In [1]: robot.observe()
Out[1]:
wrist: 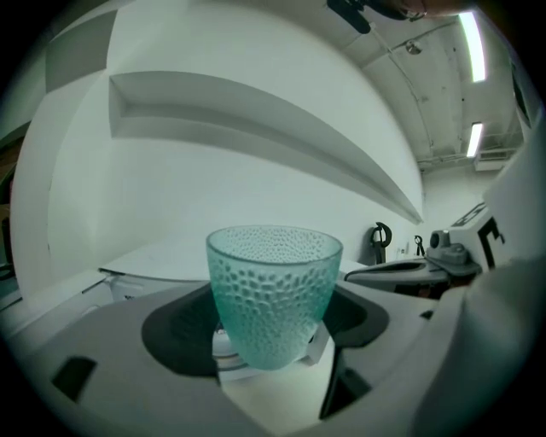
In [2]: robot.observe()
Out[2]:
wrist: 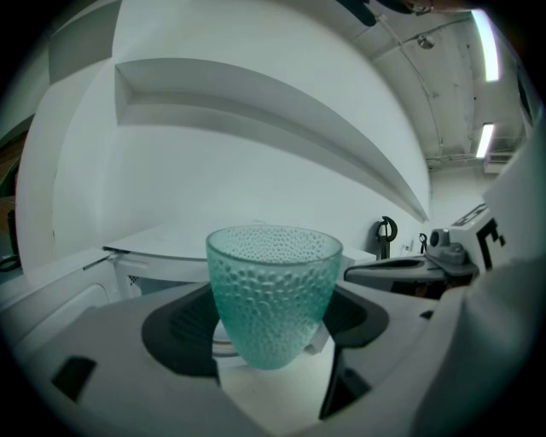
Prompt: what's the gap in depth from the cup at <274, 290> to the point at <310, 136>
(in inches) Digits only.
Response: 19.2

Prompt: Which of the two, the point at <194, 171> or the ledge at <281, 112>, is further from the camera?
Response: ledge at <281, 112>

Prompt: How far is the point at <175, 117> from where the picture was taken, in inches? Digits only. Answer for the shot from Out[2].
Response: 12.0

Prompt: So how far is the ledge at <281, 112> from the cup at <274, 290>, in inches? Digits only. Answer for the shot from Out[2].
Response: 23.6

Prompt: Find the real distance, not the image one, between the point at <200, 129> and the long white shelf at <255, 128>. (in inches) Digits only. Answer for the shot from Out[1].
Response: 8.3

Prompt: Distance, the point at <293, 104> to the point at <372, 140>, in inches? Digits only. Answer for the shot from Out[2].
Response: 16.8

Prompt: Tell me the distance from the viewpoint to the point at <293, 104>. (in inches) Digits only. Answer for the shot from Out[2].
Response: 15.0

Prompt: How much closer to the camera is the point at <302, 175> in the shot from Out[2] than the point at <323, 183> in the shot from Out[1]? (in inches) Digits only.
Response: 3.8

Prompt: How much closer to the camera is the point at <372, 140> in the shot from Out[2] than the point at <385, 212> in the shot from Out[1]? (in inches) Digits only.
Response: 21.8

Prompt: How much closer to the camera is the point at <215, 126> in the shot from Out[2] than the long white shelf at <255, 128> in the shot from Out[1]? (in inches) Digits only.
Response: 3.5

